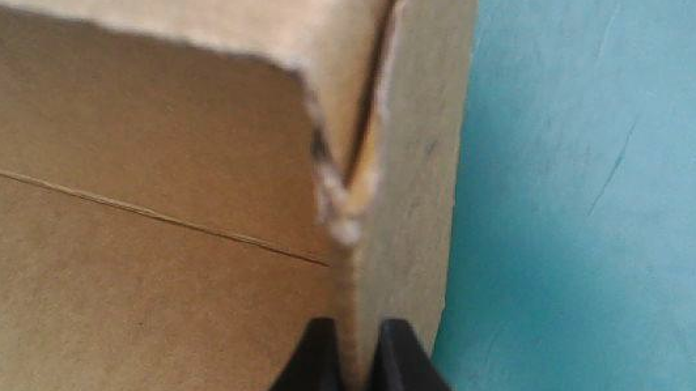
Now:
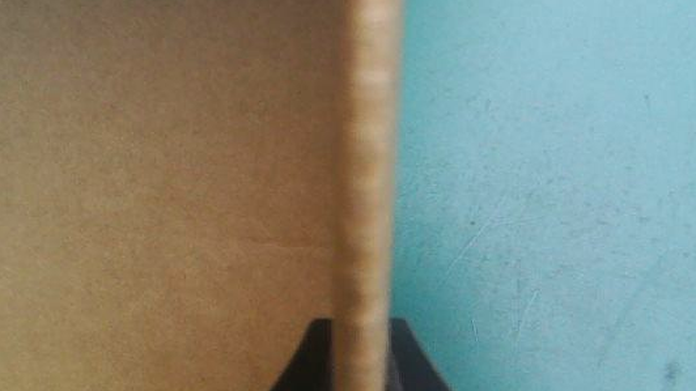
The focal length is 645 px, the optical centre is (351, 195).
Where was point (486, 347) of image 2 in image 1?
[558, 77]
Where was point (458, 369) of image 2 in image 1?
[523, 108]
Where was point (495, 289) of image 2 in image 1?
[569, 2]
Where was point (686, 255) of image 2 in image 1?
out of view
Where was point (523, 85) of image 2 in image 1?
out of view
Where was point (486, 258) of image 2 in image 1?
out of view
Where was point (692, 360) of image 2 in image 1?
out of view
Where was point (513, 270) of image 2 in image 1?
out of view
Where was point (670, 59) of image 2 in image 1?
out of view
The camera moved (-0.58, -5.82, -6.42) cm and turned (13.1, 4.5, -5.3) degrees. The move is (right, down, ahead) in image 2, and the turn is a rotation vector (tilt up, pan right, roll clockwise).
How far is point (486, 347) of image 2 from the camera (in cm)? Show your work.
Same point in image 1: (558, 77)
Lens distortion: small
Corrected for the turn = (558, 77) rotated by (-13.1, -4.5, 5.3) degrees = (504, 243)
Disparity in y = 243 - 347 = -104 px
Pixels from centre = 243 - 195 = 48 px
Depth = (focal length * move down - pixels from centre * move ahead) / disparity = (645 * (-5.82) - 48 * (-6.42)) / (-104) = (-3753.9 - (-308.16)) / (-104) = -3445.74 / (-104) = 33.1 cm
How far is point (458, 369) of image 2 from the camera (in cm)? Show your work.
Same point in image 1: (523, 108)
Lens distortion: small
Corrected for the turn = (523, 108) rotated by (-13.1, -4.5, 5.3) degrees = (470, 270)
Disparity in y = 270 - 369 = -99 px
Pixels from centre = 270 - 195 = 75 px
Depth = (focal length * move down - pixels from centre * move ahead) / disparity = (645 * (-5.82) - 75 * (-6.42)) / (-99) = (-3753.9 - (-481.5)) / (-99) = -3272.4 / (-99) = 33.1 cm
